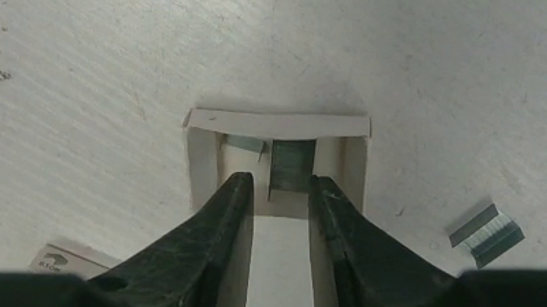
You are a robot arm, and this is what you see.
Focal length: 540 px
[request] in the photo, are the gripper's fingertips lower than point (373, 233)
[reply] no
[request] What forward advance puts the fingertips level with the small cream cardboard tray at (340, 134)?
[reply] 15 millimeters
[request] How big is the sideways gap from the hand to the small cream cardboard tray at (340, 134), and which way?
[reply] 17 millimeters right
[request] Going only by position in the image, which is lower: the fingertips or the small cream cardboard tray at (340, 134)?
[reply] the fingertips
